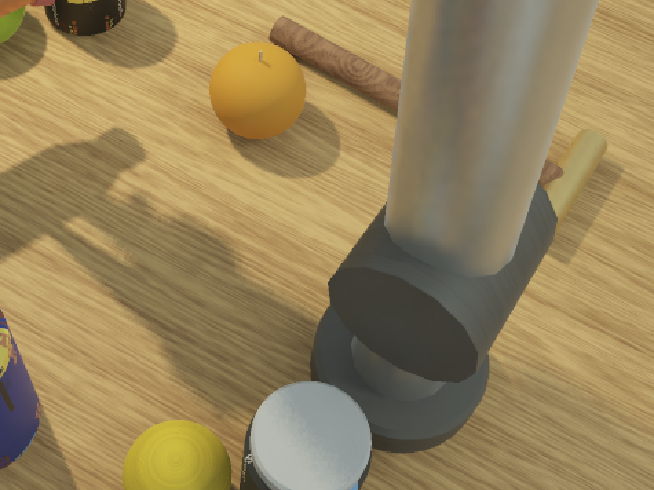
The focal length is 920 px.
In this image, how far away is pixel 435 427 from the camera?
0.597 meters

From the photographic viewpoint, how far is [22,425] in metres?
0.563

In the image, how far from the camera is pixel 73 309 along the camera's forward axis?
64.8cm

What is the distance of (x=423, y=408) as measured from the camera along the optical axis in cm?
60.3

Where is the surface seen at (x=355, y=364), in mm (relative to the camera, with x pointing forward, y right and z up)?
(608, 19, -78)

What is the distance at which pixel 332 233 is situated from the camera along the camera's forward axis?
70.4 cm

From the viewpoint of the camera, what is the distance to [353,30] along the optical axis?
0.813 meters

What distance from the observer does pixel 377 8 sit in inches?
32.69

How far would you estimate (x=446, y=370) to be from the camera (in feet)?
1.640

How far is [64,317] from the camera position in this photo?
0.644m
